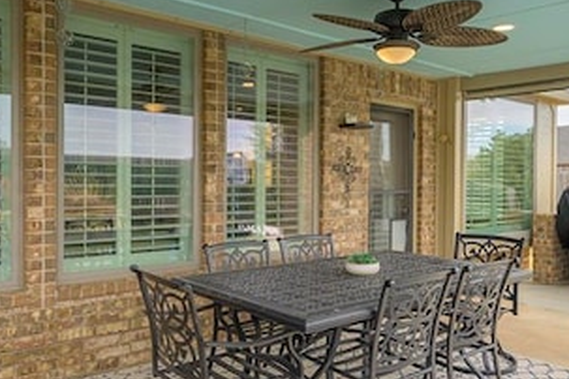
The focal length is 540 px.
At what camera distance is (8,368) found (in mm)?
3270

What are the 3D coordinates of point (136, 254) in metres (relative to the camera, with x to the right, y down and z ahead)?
(-1.12, 0.48, 3.95)

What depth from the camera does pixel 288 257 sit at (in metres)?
4.28

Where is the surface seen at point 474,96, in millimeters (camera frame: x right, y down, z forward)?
(2145, -1058, 6211)

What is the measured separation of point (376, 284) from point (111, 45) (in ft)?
8.12

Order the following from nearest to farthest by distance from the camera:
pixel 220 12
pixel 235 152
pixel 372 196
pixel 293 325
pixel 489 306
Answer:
1. pixel 293 325
2. pixel 489 306
3. pixel 220 12
4. pixel 235 152
5. pixel 372 196

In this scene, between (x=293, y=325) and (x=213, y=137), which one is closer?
(x=293, y=325)

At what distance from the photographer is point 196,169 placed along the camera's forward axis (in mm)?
4267

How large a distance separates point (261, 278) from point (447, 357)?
1.14 metres

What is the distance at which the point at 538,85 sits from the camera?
5.63 m

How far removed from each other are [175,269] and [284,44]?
7.18ft

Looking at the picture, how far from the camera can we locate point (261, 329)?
353cm

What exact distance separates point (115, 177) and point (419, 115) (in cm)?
376

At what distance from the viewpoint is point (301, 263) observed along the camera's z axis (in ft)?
12.6

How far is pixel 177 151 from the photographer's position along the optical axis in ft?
13.7

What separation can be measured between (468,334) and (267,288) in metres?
1.22

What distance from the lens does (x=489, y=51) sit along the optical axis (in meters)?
4.94

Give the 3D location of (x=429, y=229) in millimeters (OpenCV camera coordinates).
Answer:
(1682, 475, 6376)

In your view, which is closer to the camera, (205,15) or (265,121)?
(205,15)

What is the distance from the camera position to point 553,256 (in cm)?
716

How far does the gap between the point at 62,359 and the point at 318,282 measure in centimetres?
179

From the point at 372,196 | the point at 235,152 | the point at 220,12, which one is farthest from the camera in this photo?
the point at 372,196

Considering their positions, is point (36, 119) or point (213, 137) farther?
point (213, 137)
